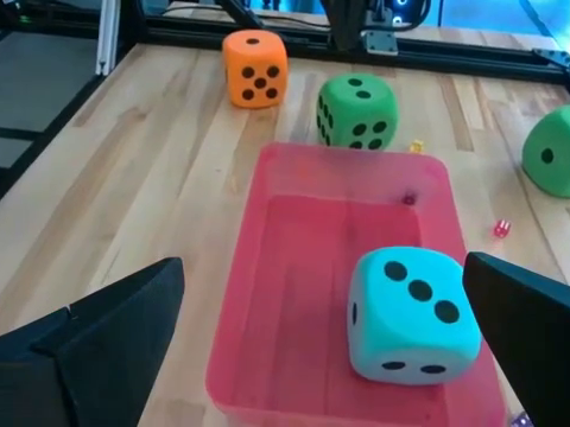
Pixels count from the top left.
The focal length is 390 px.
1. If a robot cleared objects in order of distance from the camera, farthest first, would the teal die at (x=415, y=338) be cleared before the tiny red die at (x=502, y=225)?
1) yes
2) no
2
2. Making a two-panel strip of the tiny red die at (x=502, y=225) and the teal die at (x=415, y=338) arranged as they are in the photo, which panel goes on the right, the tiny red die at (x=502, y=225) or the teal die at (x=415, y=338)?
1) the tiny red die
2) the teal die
1
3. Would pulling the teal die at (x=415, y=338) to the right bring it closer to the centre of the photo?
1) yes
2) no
2
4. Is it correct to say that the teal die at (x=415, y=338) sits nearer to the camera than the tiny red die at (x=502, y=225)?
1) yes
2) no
1
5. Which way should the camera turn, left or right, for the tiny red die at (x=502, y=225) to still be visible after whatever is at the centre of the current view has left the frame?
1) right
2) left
1
